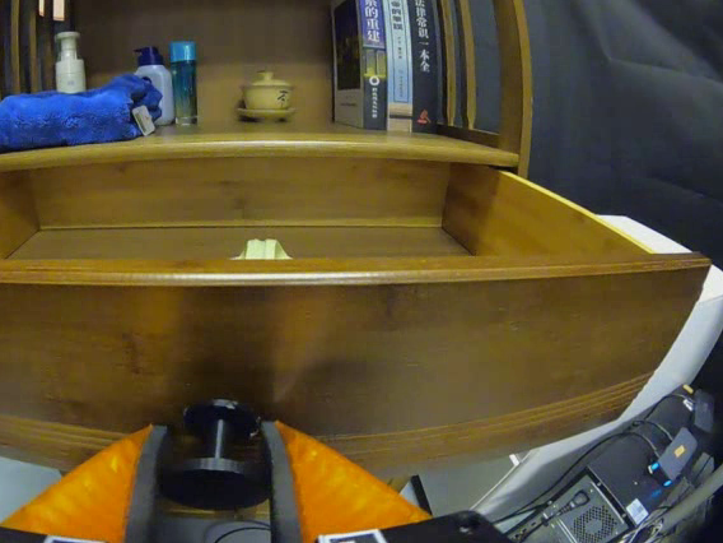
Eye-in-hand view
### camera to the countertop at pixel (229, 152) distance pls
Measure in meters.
The countertop at pixel (229, 152) sits about 0.321 meters away.

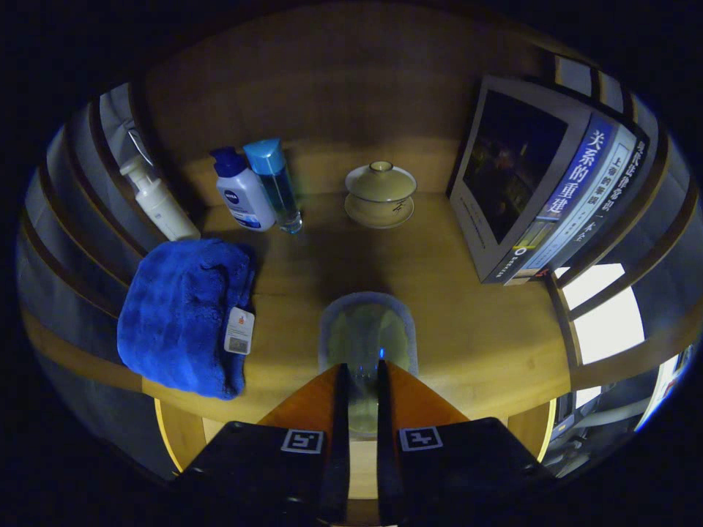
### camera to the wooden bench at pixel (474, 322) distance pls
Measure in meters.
The wooden bench at pixel (474, 322) sits about 0.228 meters away.

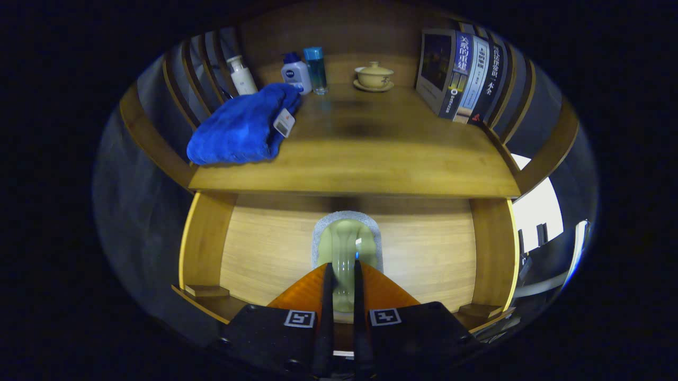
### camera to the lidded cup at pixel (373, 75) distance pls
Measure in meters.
The lidded cup at pixel (373, 75) sits about 0.267 meters away.

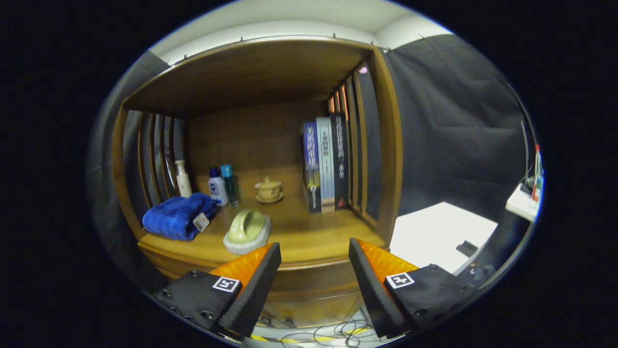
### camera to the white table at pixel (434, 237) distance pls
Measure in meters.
The white table at pixel (434, 237) sits about 0.379 meters away.

